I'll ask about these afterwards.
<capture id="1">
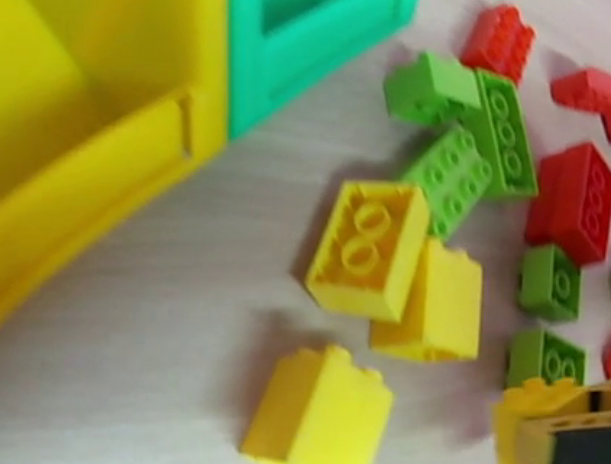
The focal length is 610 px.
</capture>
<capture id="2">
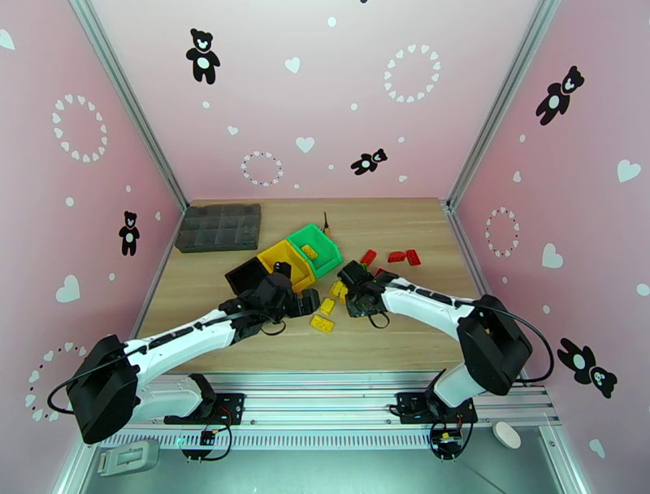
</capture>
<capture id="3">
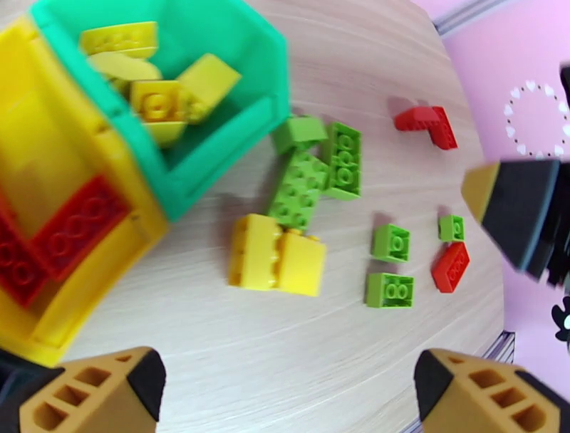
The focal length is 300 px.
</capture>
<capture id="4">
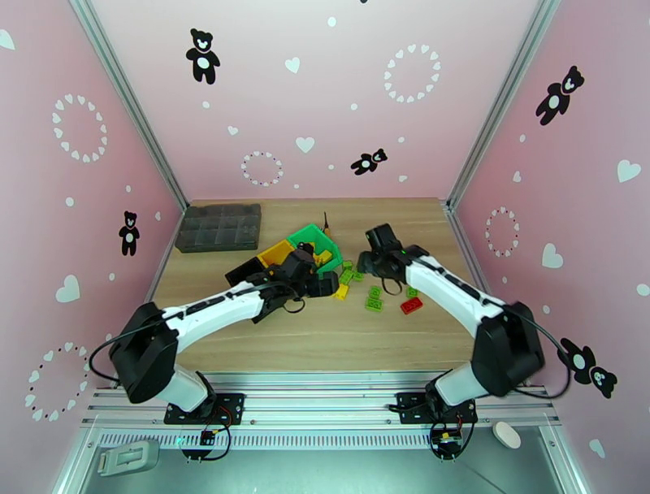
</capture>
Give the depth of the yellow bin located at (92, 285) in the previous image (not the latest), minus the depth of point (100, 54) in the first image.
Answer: -50 millimetres
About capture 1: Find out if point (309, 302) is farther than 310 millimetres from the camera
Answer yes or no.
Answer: No
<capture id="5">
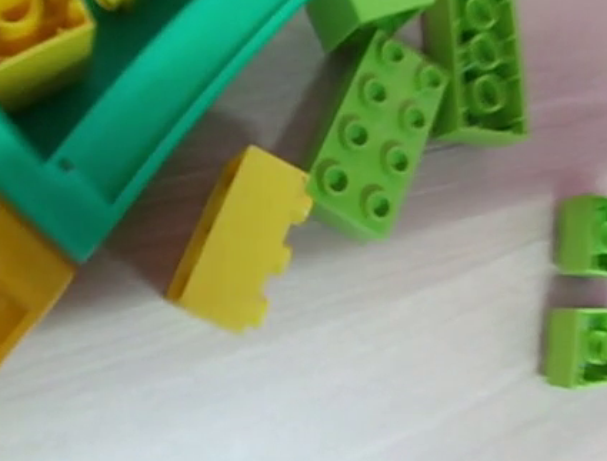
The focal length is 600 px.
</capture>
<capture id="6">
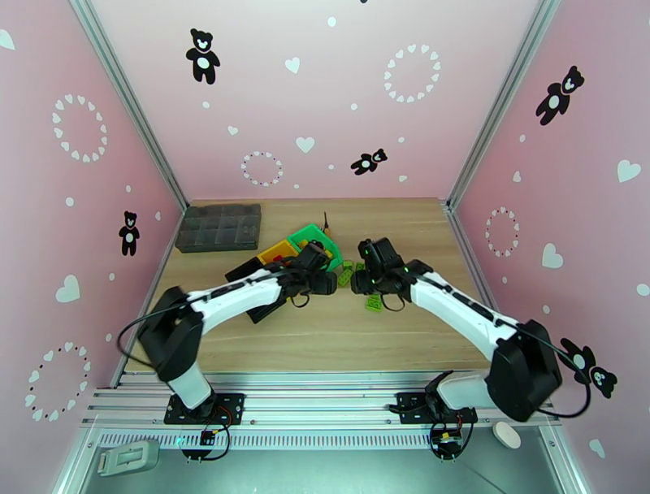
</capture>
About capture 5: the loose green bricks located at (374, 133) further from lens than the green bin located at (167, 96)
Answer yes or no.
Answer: Yes
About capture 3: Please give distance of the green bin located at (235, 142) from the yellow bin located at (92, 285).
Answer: ~123 millimetres
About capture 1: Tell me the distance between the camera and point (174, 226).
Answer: ~204 millimetres
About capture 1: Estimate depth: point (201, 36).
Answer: ~153 millimetres
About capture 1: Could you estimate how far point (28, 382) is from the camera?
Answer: ~164 millimetres
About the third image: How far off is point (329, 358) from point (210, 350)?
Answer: ~106 millimetres
